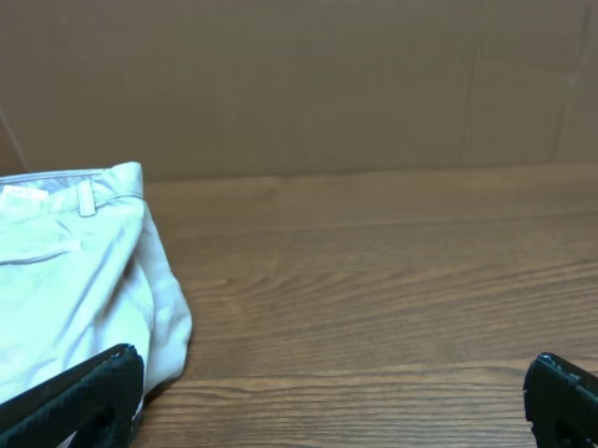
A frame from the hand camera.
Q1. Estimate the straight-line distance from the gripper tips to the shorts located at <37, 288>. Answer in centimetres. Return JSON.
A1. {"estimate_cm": 26.7}

